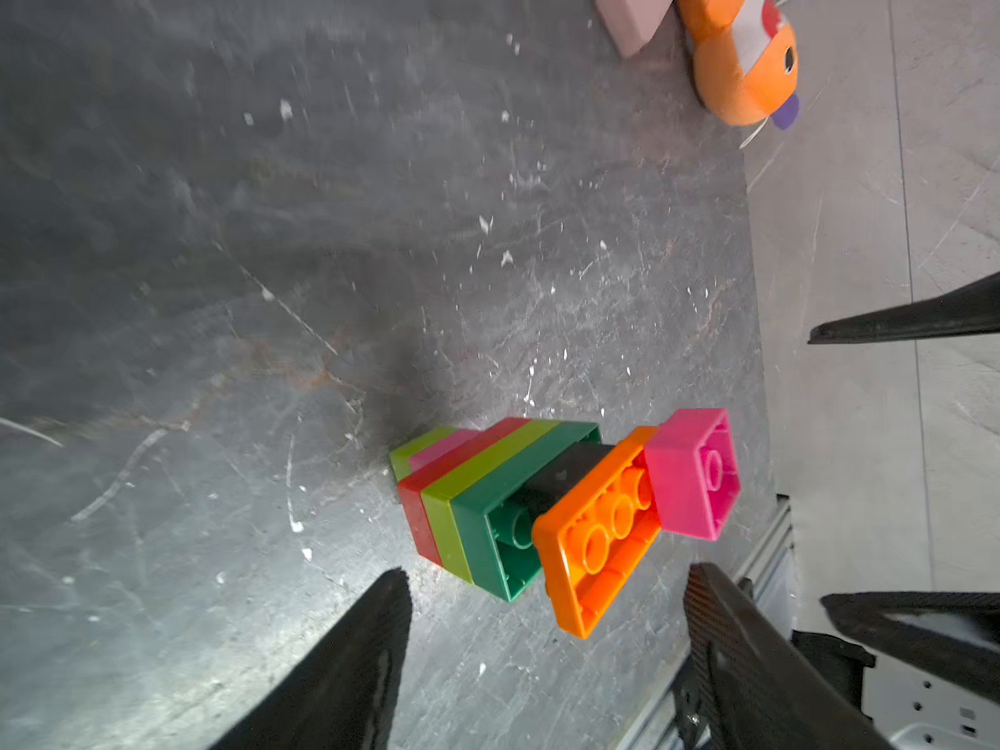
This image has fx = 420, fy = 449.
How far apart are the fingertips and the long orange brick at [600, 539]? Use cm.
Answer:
3.5 centimetres
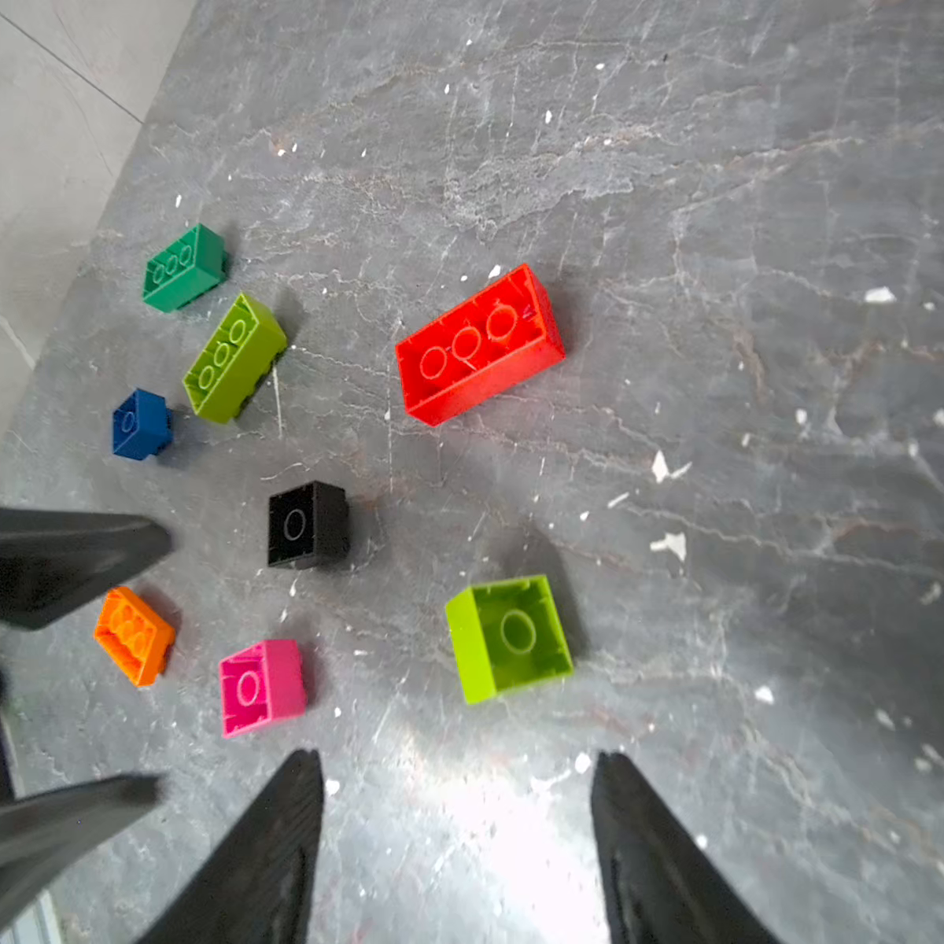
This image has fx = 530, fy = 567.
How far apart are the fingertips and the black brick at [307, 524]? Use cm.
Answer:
15.9 centimetres
